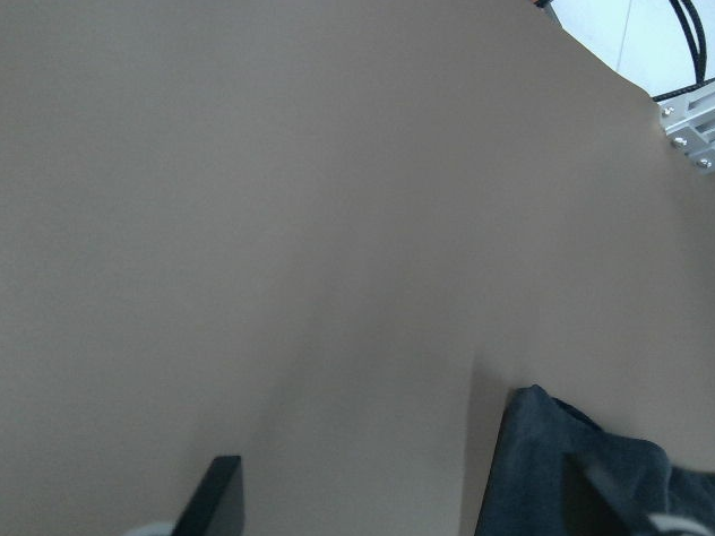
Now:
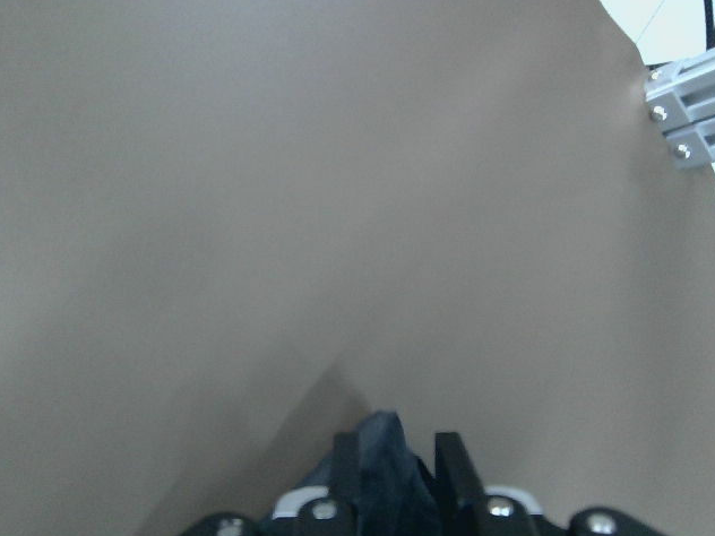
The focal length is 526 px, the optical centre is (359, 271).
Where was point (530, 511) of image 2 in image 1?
on the gripper
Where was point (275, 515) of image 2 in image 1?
on the gripper
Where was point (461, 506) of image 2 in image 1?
on the gripper
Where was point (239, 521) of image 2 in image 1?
on the gripper
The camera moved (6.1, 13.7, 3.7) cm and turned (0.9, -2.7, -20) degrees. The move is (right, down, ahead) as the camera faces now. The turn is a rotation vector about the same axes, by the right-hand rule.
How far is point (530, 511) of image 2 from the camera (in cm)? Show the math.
In image 1: it moves with the camera, so can't triangulate
Depth ~ 11.7 cm
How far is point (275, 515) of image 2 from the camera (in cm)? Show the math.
In image 1: it moves with the camera, so can't triangulate
Depth ~ 11.7 cm
